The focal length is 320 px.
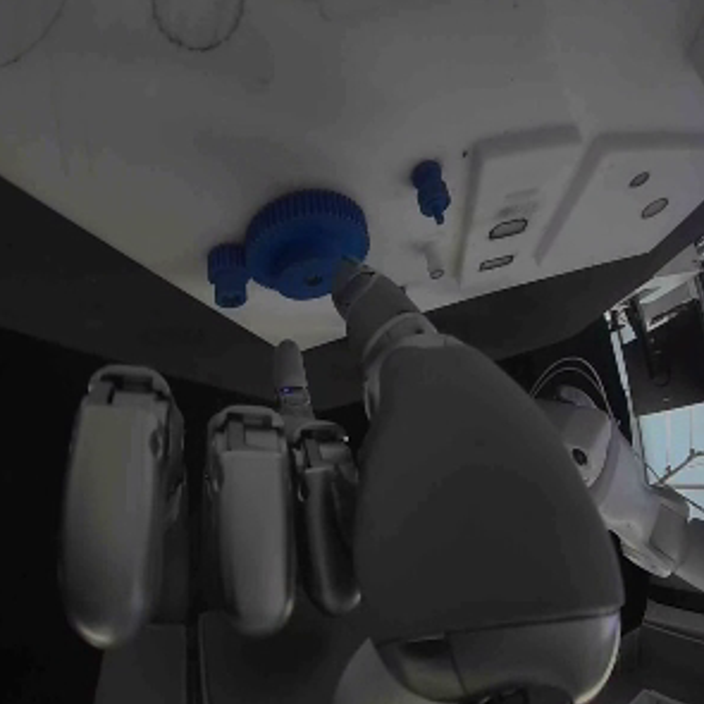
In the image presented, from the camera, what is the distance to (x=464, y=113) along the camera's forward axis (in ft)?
0.349

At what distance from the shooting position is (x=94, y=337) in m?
0.187

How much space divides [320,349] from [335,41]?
26.3 centimetres

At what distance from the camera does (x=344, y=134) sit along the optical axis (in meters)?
0.109

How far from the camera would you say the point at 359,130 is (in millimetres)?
108

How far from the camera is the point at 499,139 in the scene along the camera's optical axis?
0.386 feet

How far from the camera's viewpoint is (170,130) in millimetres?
87

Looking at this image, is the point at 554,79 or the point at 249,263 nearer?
the point at 554,79

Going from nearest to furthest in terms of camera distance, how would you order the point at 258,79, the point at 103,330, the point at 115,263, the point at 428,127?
the point at 258,79, the point at 428,127, the point at 115,263, the point at 103,330

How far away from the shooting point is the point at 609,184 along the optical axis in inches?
5.37

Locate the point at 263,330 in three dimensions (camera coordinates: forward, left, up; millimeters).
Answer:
(247, 69, 14)

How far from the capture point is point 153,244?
0.131 m

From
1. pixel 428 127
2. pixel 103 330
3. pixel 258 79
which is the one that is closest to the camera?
pixel 258 79

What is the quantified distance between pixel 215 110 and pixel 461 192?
0.374 feet

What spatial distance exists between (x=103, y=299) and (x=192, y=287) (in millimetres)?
56

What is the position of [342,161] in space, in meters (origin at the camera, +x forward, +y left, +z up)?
(0.120, 0.004, 0.061)

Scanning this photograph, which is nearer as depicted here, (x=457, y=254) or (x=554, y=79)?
(x=554, y=79)

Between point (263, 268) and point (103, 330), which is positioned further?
point (103, 330)

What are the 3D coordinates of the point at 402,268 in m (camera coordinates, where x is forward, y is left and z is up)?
(0.207, -0.033, 0.044)

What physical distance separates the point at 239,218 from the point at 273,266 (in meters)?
0.023

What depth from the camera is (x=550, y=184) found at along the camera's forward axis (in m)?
0.138

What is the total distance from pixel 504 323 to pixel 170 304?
368 mm

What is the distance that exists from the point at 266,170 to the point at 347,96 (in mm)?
39
